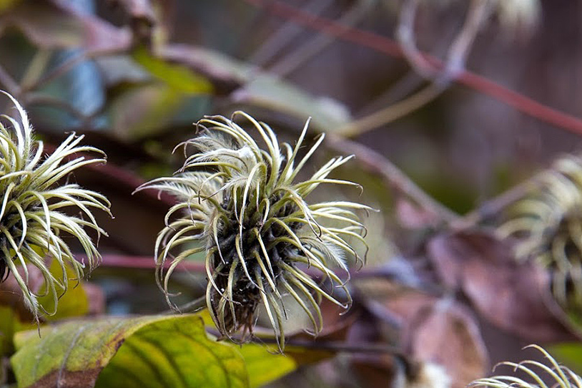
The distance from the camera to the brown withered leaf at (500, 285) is 34.4 centimetres.
